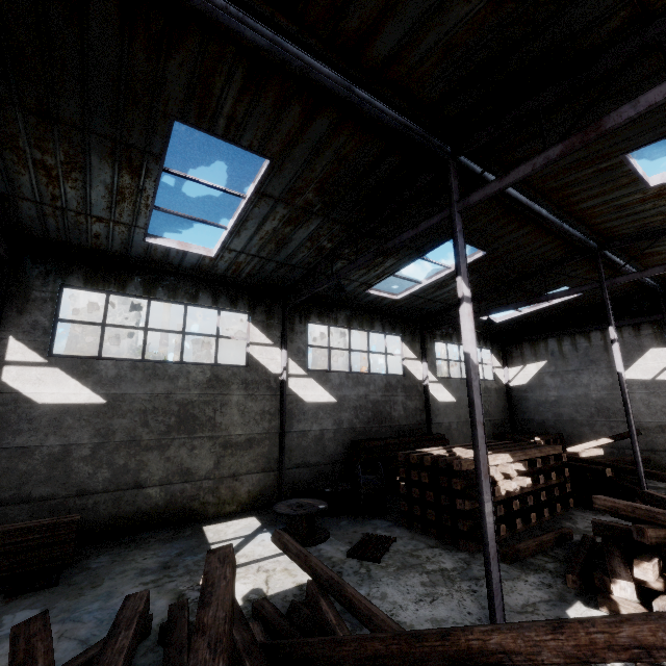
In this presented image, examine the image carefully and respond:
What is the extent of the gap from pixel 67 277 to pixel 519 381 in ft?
74.8

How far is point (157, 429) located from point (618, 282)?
15.4 metres

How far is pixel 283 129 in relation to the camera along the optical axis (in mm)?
6391

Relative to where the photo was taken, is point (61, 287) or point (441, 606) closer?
point (441, 606)

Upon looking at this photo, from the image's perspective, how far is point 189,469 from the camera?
10.4 m

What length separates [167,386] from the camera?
10.4m

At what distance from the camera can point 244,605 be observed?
5887mm

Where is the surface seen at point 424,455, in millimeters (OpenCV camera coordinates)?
(2634, 3537, 9633)

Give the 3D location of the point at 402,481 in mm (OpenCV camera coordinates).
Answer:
(2091, 4481, 10062)

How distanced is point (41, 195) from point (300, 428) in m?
10.1

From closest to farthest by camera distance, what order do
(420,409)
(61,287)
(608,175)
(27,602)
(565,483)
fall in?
(27,602) → (608,175) → (61,287) → (565,483) → (420,409)

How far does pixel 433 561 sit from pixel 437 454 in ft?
9.07

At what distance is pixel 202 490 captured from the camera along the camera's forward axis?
34.3ft

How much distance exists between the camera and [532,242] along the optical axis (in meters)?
11.1

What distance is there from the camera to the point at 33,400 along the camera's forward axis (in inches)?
340

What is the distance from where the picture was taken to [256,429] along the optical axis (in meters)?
11.8

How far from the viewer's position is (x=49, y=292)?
922 centimetres

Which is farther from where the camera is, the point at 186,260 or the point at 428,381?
the point at 428,381

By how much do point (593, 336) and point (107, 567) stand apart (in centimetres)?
2227

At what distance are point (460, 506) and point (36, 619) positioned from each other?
8038 mm

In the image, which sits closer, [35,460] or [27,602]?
[27,602]

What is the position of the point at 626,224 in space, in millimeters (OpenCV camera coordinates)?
(8821, -3263, 9992)

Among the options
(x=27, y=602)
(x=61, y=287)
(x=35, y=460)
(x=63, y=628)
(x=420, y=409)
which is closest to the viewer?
(x=63, y=628)
